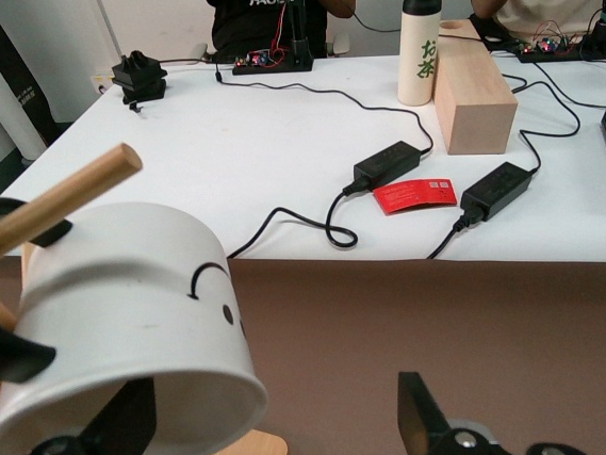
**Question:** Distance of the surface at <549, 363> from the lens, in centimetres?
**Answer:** 40.3

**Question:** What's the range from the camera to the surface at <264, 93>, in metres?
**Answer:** 0.917

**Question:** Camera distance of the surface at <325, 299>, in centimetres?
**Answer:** 48.5

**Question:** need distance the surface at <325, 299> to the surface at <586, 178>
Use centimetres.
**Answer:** 45.4

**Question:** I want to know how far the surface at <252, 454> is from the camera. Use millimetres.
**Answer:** 358

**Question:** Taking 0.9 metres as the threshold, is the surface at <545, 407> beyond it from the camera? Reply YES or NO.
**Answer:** NO

